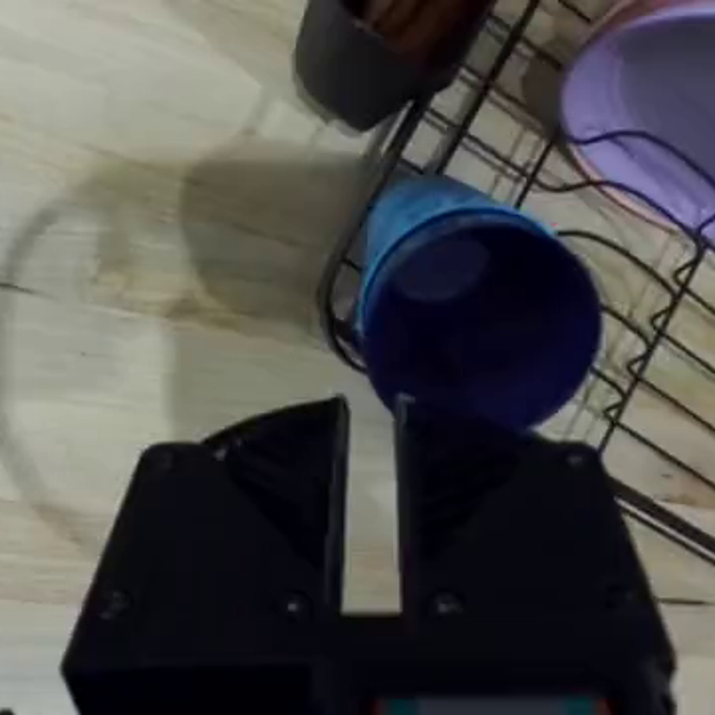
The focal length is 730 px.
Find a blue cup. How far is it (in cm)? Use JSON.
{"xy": [481, 310], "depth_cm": 30.5}
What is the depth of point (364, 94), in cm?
26.3
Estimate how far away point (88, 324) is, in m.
0.320
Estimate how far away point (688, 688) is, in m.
0.446
